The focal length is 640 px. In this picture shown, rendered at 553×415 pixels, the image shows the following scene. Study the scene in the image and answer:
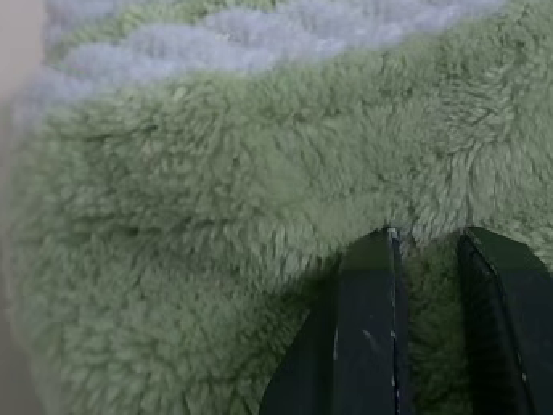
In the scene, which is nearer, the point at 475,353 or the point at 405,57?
the point at 475,353

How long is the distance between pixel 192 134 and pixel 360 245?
0.027 m

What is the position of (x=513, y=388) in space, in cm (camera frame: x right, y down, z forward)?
(2.4, 1.8, 6.2)

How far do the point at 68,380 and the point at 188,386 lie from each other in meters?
0.015

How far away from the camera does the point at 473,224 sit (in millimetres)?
95

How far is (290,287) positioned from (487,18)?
5.6 centimetres

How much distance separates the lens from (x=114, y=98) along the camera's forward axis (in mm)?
87

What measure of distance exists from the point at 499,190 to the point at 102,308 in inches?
2.37

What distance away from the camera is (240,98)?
3.56 inches

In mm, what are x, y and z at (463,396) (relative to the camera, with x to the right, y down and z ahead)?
(25, 25, 82)

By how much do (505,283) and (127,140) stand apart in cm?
5.1

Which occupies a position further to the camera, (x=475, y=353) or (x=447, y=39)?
(x=447, y=39)

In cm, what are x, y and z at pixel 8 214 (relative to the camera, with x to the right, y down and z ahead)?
(-3.6, 0.1, 9.1)

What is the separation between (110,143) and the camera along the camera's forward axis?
0.281ft

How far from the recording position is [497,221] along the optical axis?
95 millimetres

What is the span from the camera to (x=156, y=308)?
8.6cm

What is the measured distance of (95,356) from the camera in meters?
0.083

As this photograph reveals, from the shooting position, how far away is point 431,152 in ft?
0.316

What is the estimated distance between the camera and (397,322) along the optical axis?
2.70 inches

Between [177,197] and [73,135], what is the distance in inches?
0.61
